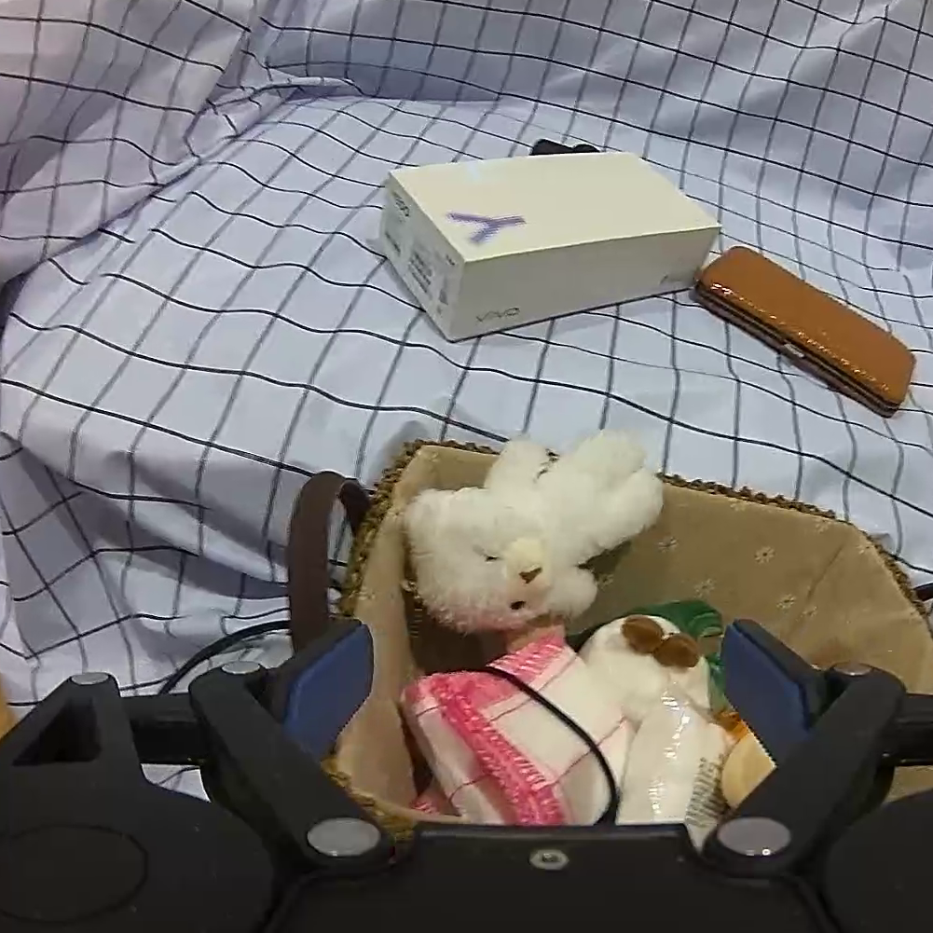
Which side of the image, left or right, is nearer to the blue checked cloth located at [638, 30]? right
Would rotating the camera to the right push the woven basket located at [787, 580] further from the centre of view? no
